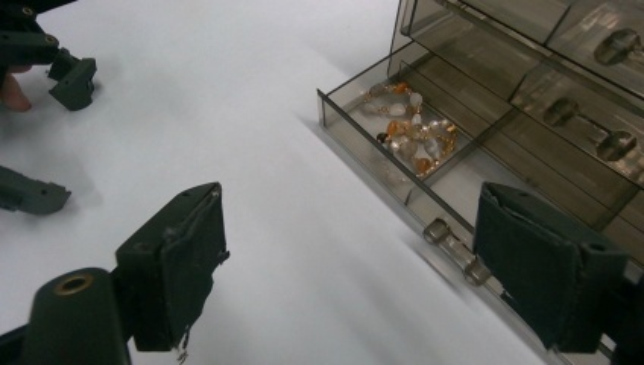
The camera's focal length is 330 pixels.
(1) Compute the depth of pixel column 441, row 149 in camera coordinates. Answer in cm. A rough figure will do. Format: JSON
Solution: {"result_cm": 20}
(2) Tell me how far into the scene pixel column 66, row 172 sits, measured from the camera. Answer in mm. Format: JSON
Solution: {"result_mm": 206}
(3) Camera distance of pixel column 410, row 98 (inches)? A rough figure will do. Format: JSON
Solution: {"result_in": 8}
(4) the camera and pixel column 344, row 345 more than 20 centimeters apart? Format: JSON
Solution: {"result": false}
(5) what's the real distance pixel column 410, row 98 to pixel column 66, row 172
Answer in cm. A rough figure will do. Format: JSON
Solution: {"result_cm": 22}
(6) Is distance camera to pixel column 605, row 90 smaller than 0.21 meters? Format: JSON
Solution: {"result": true}
